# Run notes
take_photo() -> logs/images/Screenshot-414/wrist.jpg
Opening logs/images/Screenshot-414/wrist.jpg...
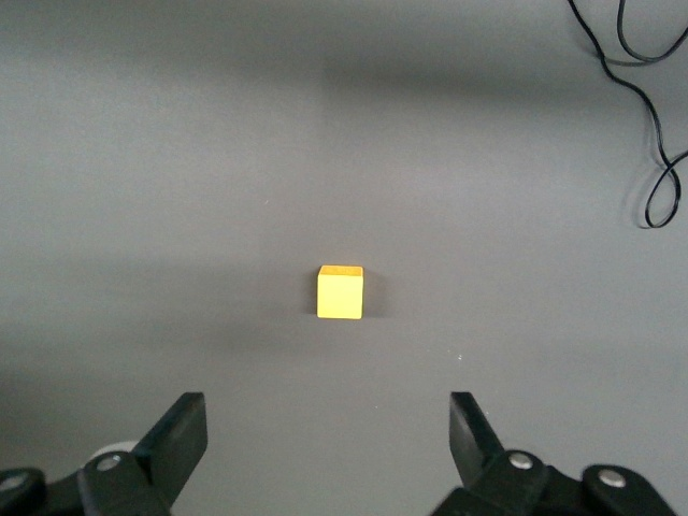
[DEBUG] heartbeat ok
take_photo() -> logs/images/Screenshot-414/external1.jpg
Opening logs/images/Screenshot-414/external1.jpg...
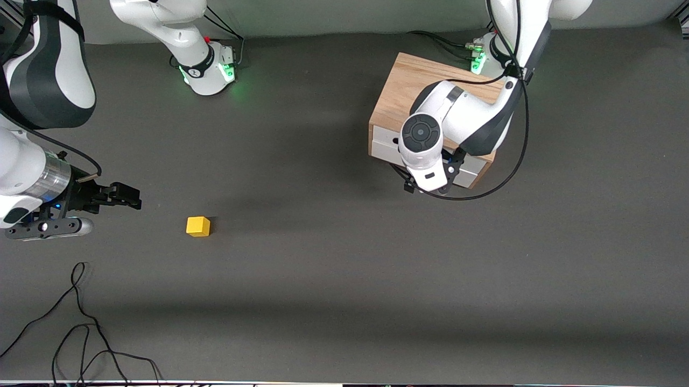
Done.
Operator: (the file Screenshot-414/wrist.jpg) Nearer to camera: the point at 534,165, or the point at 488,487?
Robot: The point at 488,487.
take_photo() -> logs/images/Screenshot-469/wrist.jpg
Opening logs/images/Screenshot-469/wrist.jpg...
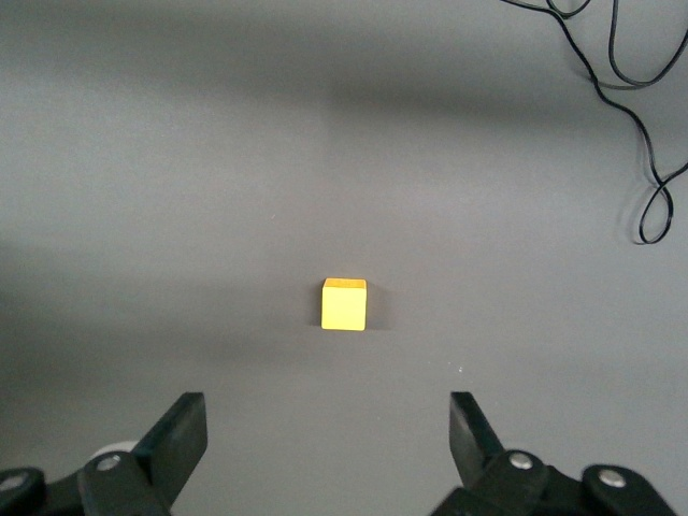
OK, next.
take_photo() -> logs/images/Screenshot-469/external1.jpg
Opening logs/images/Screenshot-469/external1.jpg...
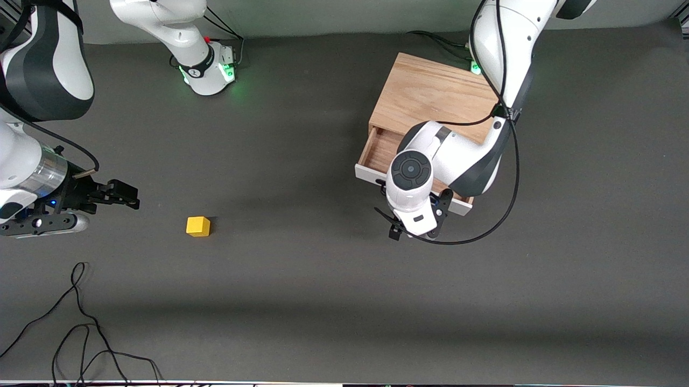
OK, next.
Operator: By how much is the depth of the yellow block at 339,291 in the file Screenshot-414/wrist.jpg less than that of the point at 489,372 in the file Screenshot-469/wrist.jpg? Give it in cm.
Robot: 7.6 centimetres.
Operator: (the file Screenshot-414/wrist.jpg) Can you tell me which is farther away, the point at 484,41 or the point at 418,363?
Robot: The point at 418,363.
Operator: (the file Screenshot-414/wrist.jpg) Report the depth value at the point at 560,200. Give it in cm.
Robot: About 49.2 centimetres.
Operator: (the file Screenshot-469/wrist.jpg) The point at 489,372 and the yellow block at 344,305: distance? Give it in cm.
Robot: About 22.0 centimetres.
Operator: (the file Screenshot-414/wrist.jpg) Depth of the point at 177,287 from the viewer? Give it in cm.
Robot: About 51.6 centimetres.
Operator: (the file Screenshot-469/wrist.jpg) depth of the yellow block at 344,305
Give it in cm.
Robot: About 47.9 centimetres.
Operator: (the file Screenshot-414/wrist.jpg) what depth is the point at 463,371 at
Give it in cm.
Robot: About 53.5 centimetres.
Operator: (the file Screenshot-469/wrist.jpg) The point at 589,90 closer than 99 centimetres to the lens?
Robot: Yes.
